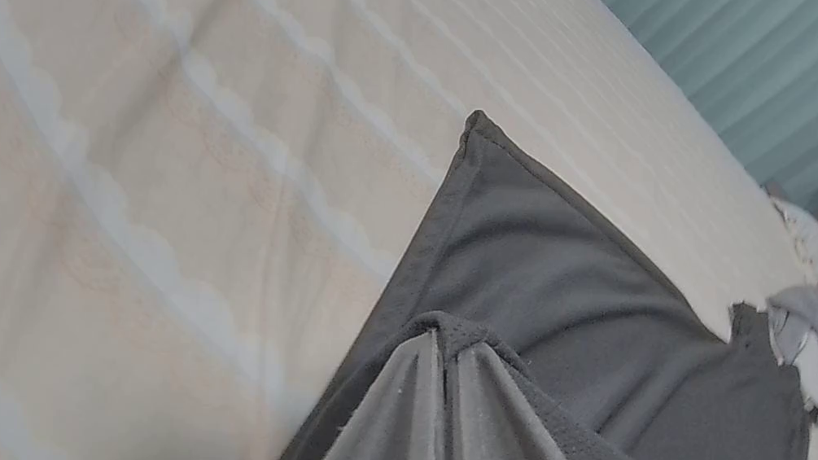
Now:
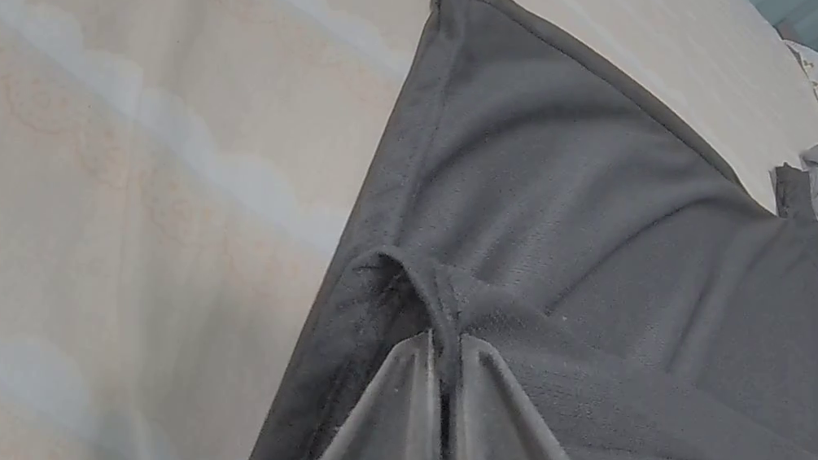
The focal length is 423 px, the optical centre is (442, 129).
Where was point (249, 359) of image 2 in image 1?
[331, 329]
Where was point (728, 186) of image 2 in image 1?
[679, 308]
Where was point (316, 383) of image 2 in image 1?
[370, 351]
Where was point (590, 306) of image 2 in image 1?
[547, 357]
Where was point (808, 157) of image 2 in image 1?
[774, 301]
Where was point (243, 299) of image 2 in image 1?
[333, 293]
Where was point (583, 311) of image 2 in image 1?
[541, 358]
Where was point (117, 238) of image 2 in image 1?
[267, 239]
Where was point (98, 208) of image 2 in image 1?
[258, 220]
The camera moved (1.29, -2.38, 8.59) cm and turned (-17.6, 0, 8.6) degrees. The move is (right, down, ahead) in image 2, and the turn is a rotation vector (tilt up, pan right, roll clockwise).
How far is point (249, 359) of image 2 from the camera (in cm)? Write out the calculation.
In image 1: (331, 329)
Lens distortion: too large to triangulate
Depth ≈ 9.5 cm
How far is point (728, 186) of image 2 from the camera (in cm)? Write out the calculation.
In image 1: (679, 308)
Lens distortion: too large to triangulate
Depth ≈ 26.7 cm
